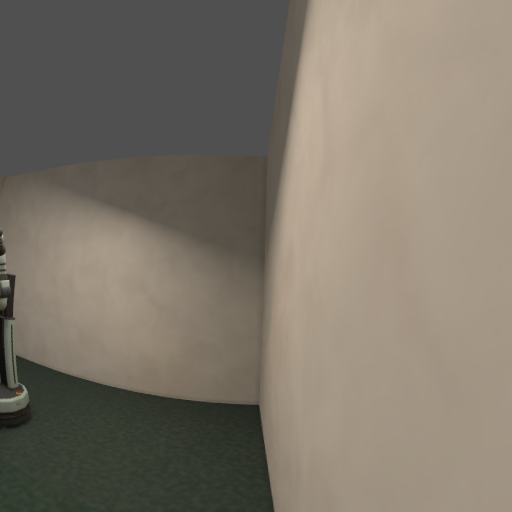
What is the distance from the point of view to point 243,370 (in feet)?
8.417

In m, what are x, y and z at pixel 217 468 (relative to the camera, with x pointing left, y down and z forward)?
(0.256, 1.413, 1.246)

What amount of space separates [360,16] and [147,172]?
126.07 inches

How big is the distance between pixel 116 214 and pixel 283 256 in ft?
8.279

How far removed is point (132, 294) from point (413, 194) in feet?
9.728

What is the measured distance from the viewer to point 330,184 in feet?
1.794

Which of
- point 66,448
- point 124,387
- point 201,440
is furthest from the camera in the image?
point 124,387

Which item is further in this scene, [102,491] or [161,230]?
[161,230]

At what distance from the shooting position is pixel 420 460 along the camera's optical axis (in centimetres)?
15.6

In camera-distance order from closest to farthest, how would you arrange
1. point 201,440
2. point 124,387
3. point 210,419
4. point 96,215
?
1. point 201,440
2. point 210,419
3. point 124,387
4. point 96,215

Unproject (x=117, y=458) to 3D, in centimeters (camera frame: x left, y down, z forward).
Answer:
(93.3, 136.5, 112.7)

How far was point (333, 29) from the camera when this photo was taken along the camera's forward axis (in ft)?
1.392

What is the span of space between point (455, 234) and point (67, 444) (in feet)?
7.289

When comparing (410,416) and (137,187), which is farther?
(137,187)

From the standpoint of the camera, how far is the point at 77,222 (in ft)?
9.219

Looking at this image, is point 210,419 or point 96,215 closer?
point 210,419

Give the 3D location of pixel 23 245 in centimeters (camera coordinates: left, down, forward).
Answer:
(357.5, -16.1, 271.0)

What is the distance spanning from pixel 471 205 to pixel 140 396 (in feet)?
10.176

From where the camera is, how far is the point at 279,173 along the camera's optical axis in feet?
5.299

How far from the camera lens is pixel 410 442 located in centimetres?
18.2

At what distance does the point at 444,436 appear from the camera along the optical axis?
0.139 metres

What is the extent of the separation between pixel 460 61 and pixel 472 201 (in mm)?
133

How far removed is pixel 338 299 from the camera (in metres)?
0.474
